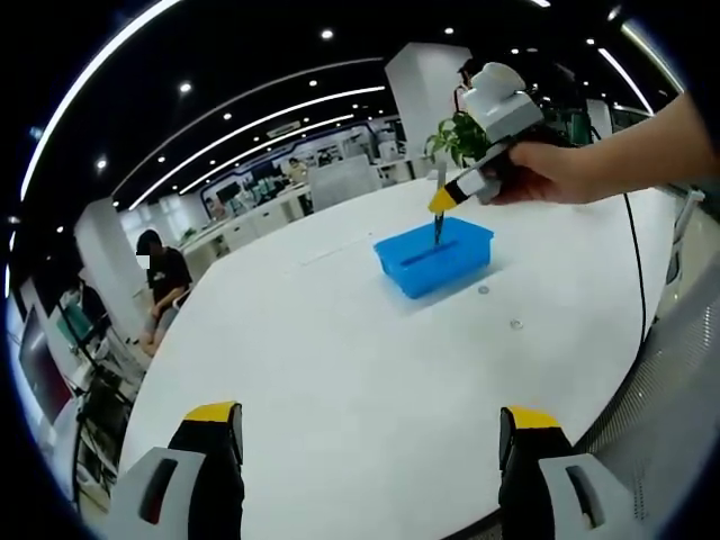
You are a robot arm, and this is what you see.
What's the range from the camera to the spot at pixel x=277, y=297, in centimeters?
47.4 cm.
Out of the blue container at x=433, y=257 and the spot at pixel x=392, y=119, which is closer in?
The blue container at x=433, y=257.
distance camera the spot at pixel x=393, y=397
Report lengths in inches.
8.8 in.
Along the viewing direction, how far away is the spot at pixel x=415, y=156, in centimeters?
307.1 cm.
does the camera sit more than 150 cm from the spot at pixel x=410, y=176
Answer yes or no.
Yes.
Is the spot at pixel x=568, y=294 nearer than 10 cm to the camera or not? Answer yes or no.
No.
